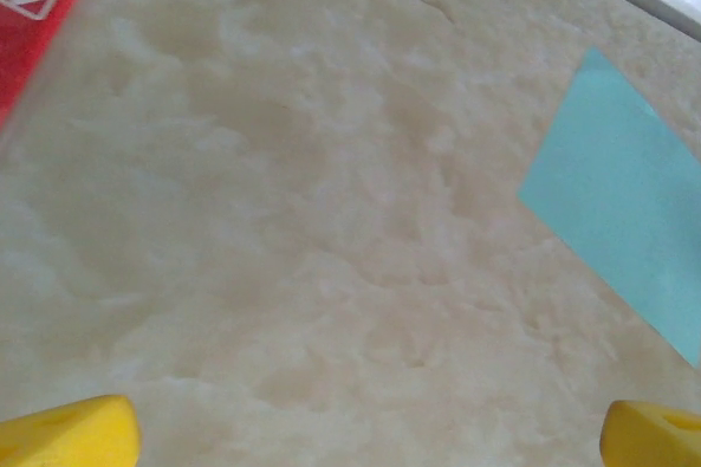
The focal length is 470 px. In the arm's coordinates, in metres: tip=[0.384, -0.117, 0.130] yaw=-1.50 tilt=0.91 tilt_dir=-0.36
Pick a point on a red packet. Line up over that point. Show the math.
Red packet: at (25, 24)
Where the gripper would land: (232, 420)
Offset right in the picture ≈ -0.103 m
Offset up in the picture ≈ 0.153 m
Picture right, in the arm's axes = (cos(yaw), sin(yaw)) = (cos(-1.50), sin(-1.50)) = (0.071, -0.997)
Picture up, in the arm's axes = (-sin(yaw), cos(yaw)) = (0.997, 0.071)
Move = offset right × picture right + offset up × picture up = -0.103 × (0.071, -0.997) + 0.153 × (0.997, 0.071) = (0.145, 0.114) m
Goal = tip + move = (0.384, -0.117) + (0.145, 0.114) = (0.529, -0.003) m
Distance to move = √(0.145² + 0.114²) = 0.184 m
Lined up before moving (within 0.02 m)? 0.184 ≥ 0.02, so no
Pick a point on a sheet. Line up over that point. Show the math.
Sheet: at (634, 219)
Where the gripper would land: (232, 420)
Offset right in the picture ≈ 0.288 m
Offset up in the picture ≈ 0.148 m
Picture right, in the arm's axes = (cos(yaw), sin(yaw)) = (cos(-1.50), sin(-1.50)) = (0.071, -0.997)
Picture up, in the arm's axes = (-sin(yaw), cos(yaw)) = (0.997, 0.071)
Move = offset right × picture right + offset up × picture up = 0.288 × (0.071, -0.997) + 0.148 × (0.997, 0.071) = (0.168, -0.277) m
Goal = tip + move = (0.384, -0.117) + (0.168, -0.277) = (0.552, -0.394) m
Distance to move = √(0.168² + (-0.277)²) = 0.324 m
Lined up before moving (within 0.02 m)? 0.324 ≥ 0.02, so no
